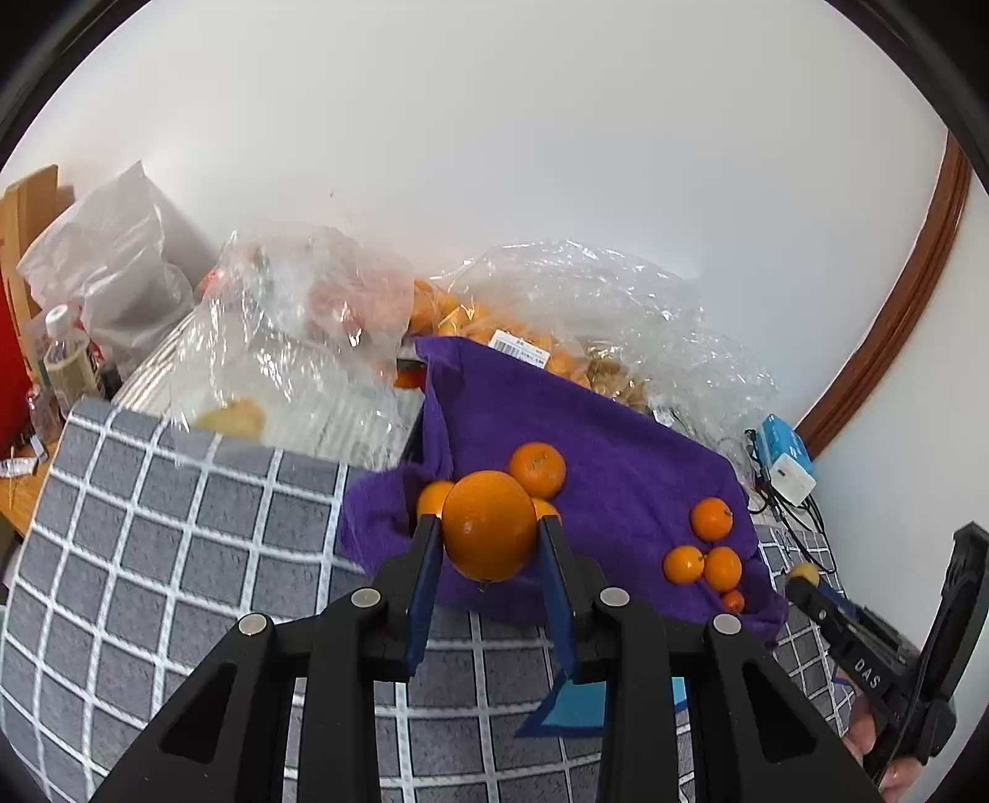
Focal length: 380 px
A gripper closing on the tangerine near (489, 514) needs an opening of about 2.9 centimeters.
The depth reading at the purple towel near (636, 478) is 33.0 centimeters.
